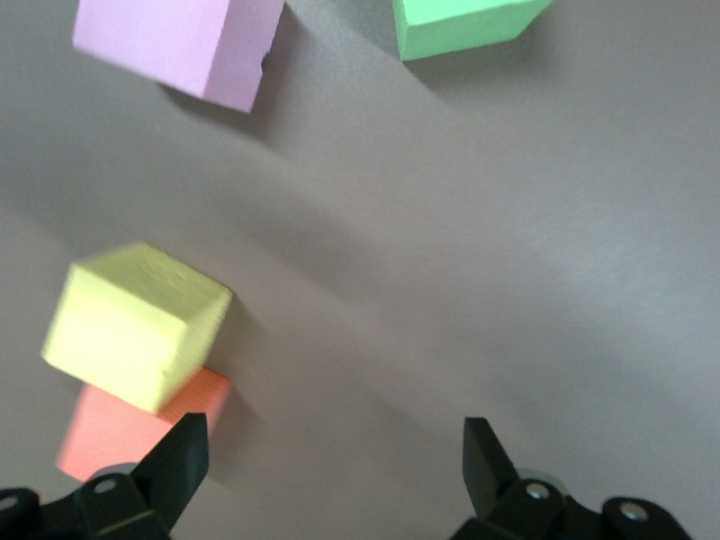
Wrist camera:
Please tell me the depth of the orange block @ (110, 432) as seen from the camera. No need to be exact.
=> It's about 0.24 m away.
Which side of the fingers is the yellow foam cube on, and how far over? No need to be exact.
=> Roughly 0.10 m left for the yellow foam cube.
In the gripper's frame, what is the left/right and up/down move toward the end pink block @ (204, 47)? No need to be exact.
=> Move 0.06 m left and 0.15 m up to align with the end pink block @ (204, 47).
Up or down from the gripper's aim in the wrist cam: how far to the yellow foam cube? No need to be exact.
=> Nudge it 0.04 m up.
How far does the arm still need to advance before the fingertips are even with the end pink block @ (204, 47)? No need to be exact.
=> It's 0.03 m.
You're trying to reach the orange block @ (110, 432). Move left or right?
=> Going by the photo, left.
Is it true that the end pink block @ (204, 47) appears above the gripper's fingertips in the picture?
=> Yes.
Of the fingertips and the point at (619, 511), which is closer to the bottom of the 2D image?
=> The point at (619, 511) is nearer the bottom of the 2D image than the fingertips.
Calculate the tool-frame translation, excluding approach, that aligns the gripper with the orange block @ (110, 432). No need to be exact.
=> To center the orange block @ (110, 432) on the tool axis, the gripper moves 0.13 m left and 0.03 m down.
